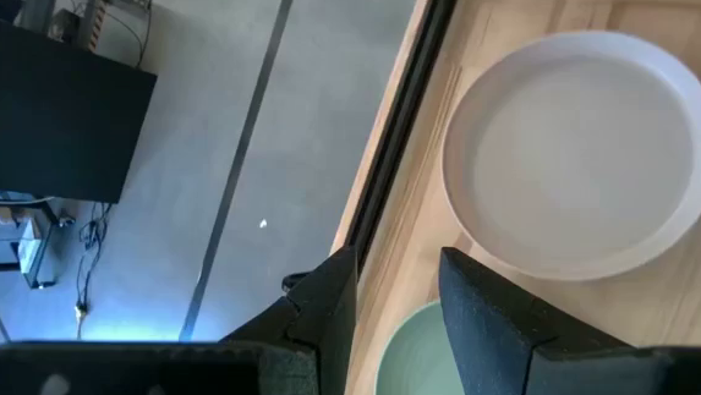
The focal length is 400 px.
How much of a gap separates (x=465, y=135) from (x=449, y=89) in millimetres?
51

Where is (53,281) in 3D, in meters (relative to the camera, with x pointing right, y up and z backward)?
(-2.254, -0.641, -3.075)

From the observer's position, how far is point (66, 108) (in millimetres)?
2221

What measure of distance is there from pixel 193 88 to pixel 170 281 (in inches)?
41.37

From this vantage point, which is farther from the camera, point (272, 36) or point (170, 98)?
point (170, 98)

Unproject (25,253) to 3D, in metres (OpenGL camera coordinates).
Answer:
(-2.447, -0.424, -3.059)

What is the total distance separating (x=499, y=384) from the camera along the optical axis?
0.070m

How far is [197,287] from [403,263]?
1.866 m

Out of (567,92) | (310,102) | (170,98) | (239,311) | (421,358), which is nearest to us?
(567,92)

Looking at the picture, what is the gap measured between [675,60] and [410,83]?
202mm

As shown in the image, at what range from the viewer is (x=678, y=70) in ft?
0.819

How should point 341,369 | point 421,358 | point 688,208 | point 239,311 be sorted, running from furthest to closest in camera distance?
point 239,311 → point 421,358 → point 688,208 → point 341,369

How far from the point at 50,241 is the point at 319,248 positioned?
8.480 feet

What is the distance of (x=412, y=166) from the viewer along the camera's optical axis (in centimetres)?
38.0

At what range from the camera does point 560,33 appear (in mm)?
292

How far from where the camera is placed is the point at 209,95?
2083mm

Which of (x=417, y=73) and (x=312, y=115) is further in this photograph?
(x=312, y=115)

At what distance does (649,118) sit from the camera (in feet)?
0.886

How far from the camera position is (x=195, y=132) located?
83.95 inches

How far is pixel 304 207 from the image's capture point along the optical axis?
161.2 cm

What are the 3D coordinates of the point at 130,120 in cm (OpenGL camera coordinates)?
(-132.8, 46.6, -243.4)

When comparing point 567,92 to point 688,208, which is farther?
point 567,92

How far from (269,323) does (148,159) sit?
2628 mm
